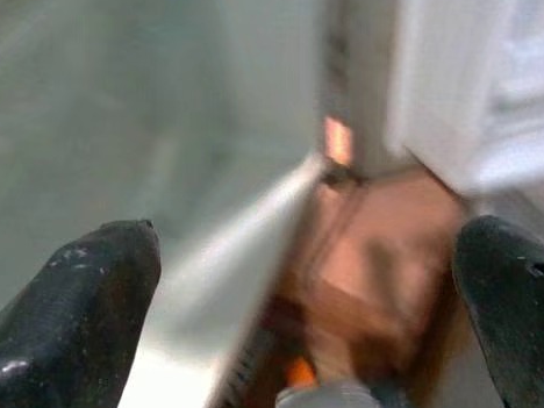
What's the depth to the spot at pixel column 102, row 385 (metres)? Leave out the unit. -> 0.07
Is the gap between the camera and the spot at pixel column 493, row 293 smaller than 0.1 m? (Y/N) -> Y
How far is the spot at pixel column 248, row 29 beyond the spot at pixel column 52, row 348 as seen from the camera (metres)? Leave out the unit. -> 0.31
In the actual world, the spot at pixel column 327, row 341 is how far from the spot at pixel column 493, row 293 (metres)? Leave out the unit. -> 0.48
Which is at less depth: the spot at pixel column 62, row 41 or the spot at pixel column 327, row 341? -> spot at pixel column 62, row 41
